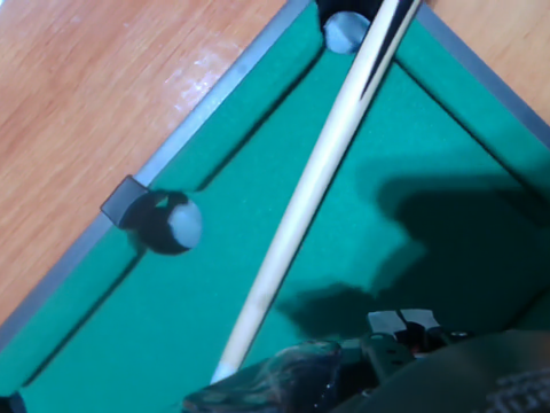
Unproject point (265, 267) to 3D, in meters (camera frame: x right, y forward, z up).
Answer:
(-0.005, 0.271, -0.032)

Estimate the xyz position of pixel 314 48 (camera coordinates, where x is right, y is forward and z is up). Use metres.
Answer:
(0.020, 0.265, 0.081)

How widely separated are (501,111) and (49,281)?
0.809ft

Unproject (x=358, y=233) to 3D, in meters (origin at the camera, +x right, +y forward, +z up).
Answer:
(0.046, 0.285, -0.015)

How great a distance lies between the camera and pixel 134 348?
29.6 cm

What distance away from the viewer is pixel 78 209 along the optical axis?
347mm

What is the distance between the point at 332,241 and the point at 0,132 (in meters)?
0.226

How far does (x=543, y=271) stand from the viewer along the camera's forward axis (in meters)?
0.280

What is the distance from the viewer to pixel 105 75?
1.115 ft

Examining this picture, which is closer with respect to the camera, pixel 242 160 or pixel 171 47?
pixel 242 160

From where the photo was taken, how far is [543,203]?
10.71 inches

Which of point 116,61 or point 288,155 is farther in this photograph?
point 116,61

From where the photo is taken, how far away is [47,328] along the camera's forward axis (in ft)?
0.918

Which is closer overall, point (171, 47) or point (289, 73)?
point (289, 73)

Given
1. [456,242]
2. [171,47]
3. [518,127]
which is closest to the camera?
[518,127]

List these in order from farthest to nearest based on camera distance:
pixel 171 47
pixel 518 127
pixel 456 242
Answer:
pixel 171 47
pixel 456 242
pixel 518 127

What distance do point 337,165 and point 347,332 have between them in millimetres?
95

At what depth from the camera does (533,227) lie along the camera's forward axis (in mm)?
279

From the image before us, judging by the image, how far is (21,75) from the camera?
0.343 metres

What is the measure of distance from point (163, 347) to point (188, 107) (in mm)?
149

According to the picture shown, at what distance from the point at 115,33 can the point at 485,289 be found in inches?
10.75

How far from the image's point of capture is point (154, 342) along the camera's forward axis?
0.968 feet

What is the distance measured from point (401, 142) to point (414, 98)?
2.5 centimetres
